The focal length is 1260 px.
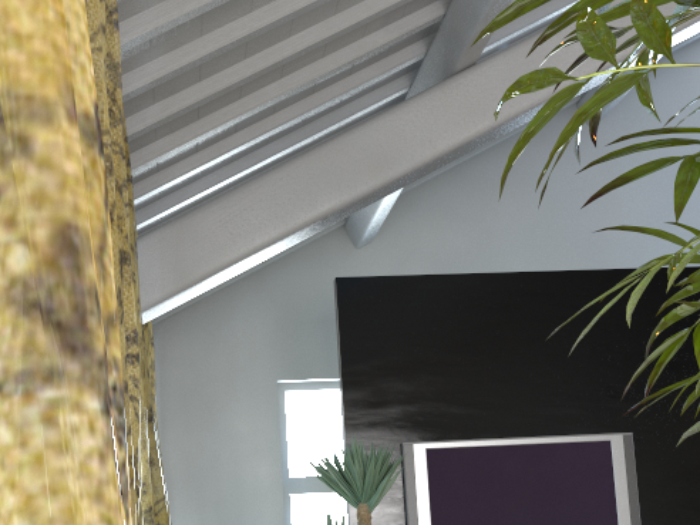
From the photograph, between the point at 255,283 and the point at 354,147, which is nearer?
the point at 354,147

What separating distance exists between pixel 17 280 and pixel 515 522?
9.58m

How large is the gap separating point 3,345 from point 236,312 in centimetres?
628

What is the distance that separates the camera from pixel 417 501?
22.9ft

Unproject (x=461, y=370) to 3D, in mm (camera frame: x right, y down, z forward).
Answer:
(641, 622, 7246)

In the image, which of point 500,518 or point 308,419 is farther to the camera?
point 308,419

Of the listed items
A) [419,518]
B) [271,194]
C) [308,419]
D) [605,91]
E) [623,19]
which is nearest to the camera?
[605,91]

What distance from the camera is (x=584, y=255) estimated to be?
9298 millimetres

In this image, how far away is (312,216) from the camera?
568cm

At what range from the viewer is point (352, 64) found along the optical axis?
569 cm

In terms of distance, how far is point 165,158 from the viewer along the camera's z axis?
570 centimetres

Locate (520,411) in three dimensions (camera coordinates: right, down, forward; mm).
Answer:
(975, 858, 7232)

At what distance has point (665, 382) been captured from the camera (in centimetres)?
739

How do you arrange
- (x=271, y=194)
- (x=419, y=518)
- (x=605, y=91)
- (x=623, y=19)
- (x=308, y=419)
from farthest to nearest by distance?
(x=308, y=419)
(x=419, y=518)
(x=623, y=19)
(x=271, y=194)
(x=605, y=91)

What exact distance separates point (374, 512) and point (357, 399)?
65cm

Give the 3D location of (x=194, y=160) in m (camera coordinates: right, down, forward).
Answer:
(-0.72, -0.47, 5.86)

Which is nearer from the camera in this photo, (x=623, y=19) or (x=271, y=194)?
(x=271, y=194)

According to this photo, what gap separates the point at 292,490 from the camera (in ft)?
28.6

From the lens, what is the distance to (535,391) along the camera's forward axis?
727cm

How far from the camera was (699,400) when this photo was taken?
7393mm

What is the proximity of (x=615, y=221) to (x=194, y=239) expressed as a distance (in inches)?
183

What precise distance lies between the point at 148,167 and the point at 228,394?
3.31 metres

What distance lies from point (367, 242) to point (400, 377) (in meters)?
2.01
